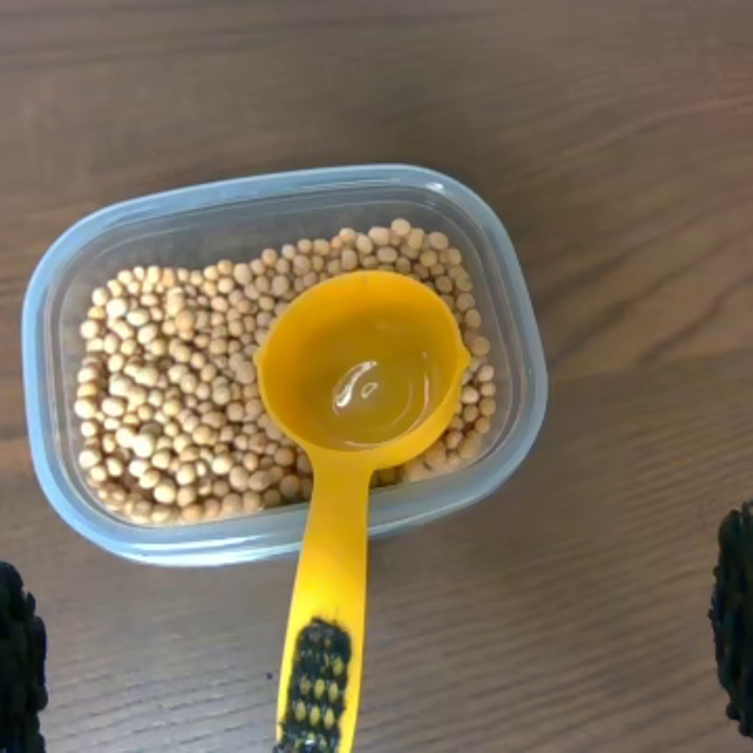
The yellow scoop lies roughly 15 centimetres from the fingertips.
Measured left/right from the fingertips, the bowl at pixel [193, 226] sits 5 centimetres left.
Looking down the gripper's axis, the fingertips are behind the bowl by 16 centimetres.
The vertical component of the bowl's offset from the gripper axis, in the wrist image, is 2 centimetres up.
